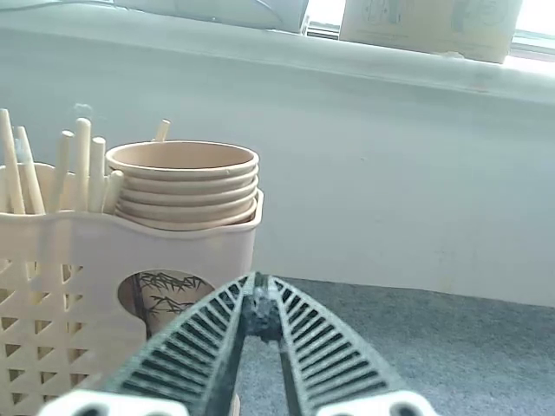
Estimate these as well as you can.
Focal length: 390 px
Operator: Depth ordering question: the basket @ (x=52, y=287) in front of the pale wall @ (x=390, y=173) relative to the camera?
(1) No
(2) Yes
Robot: (2) Yes
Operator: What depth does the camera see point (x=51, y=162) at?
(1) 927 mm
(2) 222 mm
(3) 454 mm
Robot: (3) 454 mm
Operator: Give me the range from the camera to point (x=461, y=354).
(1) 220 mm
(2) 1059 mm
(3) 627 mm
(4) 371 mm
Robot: (4) 371 mm
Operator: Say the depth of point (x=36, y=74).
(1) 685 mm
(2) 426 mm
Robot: (2) 426 mm
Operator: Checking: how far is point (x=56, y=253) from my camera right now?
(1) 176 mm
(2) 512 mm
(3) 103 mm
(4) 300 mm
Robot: (1) 176 mm
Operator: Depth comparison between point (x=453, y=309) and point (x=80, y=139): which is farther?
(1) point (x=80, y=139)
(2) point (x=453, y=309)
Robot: (2) point (x=453, y=309)
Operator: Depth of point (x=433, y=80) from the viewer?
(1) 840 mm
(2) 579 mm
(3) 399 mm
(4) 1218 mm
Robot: (3) 399 mm
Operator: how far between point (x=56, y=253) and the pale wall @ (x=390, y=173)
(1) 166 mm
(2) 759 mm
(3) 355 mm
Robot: (3) 355 mm
